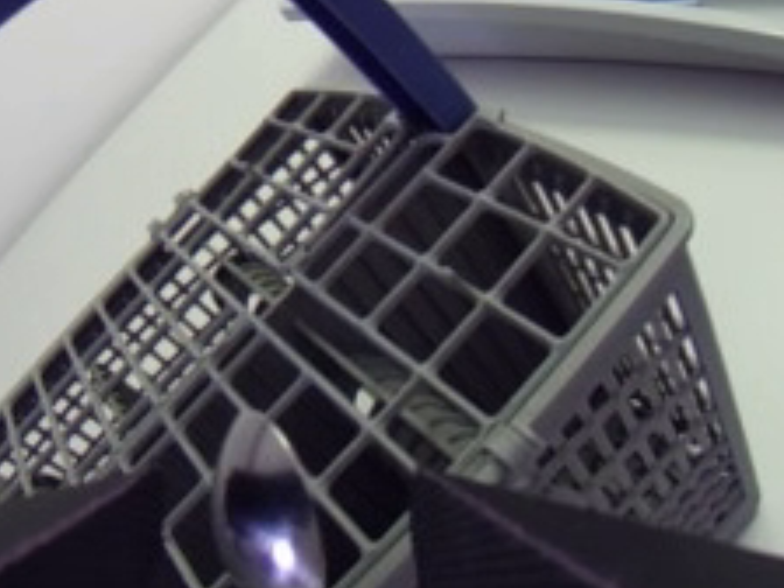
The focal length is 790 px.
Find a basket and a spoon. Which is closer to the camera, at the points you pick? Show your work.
Basket: pixel (414, 292), depth: about 15.4 cm
Spoon: pixel (260, 498), depth: about 10.7 cm
Compare the depths: 10.7 < 15.4
Answer: spoon
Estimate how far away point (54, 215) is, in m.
0.684
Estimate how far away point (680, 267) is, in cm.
12.8
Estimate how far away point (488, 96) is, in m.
0.394
